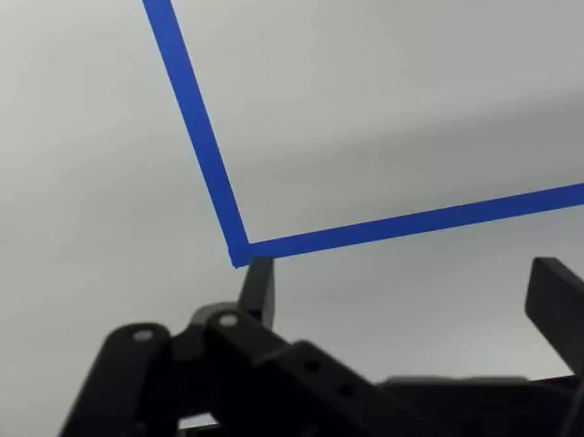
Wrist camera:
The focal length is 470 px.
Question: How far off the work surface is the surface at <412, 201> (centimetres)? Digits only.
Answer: 0.0

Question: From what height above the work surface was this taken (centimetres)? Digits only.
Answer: 43.1

